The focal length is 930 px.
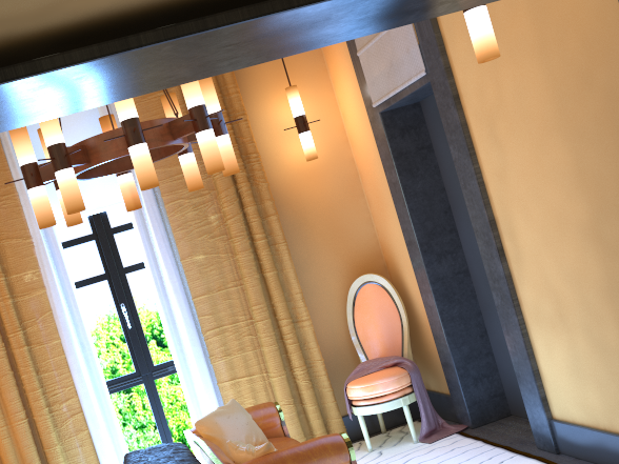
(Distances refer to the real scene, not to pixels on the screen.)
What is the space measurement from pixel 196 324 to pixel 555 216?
2851 mm

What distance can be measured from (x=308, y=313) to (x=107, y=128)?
2.33 m

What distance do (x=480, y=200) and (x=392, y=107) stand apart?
3.89ft

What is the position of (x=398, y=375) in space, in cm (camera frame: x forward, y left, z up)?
(617, -59, -95)

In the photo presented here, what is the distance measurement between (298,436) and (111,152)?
2892 mm

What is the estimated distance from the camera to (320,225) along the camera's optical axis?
6835 millimetres

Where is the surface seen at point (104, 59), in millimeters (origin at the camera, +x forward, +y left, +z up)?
(2315, 507, 426)

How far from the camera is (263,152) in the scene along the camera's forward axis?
6.77 m

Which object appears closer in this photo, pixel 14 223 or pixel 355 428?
pixel 14 223

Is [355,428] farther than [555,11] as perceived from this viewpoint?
Yes

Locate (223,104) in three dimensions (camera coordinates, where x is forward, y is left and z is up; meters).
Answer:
(6.52, 0.60, 0.88)

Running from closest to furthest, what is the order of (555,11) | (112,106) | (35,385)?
(555,11), (35,385), (112,106)

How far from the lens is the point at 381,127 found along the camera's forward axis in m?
6.19

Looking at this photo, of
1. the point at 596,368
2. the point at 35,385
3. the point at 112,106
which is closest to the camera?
the point at 596,368

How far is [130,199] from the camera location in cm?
506

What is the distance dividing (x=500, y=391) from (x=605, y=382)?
1740 millimetres

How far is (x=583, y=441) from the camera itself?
4.84m

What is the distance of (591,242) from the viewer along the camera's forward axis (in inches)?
170

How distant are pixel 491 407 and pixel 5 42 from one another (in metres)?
4.70

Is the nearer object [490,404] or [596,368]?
[596,368]

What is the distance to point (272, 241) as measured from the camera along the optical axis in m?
6.58

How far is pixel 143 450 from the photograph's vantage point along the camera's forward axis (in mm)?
5424

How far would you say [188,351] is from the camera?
20.9ft
